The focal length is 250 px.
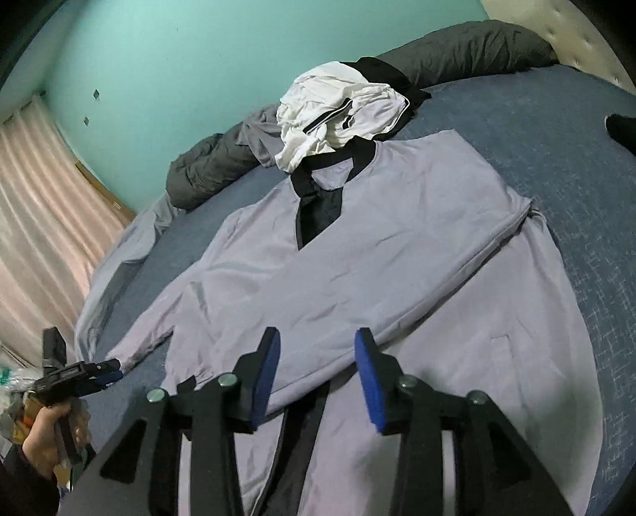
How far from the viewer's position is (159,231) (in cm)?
112.1

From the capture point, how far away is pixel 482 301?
0.505ft

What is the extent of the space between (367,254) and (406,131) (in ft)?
1.227

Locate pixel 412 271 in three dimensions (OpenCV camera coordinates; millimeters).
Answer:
(84, -1, 207)

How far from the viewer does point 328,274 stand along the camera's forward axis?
26.1 cm

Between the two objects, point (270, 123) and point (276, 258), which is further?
point (270, 123)

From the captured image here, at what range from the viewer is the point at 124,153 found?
1.150 m

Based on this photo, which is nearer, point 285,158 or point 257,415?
point 257,415

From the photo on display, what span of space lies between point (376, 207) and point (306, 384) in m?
0.222

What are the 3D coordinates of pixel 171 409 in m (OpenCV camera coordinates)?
(-0.051, 0.048, 0.064)

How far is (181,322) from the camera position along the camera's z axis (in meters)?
0.334

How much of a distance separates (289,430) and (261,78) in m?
1.284

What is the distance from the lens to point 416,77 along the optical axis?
1.750ft

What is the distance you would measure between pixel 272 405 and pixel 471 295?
18.8 cm

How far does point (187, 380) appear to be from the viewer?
0.847ft

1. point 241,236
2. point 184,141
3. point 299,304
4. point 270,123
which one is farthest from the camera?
point 184,141

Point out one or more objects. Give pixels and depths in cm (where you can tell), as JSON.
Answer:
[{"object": "pink curtain", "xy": [44, 191]}, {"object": "grey duvet", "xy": [223, 159], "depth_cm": 83.0}, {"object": "lilac long-sleeved shirt", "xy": [358, 246], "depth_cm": 26.7}, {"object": "black collar", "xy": [363, 154], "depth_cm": 40.9}, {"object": "padded headboard", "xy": [576, 48]}, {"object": "turquoise wall", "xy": [179, 60]}]

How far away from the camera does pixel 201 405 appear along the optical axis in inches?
2.47
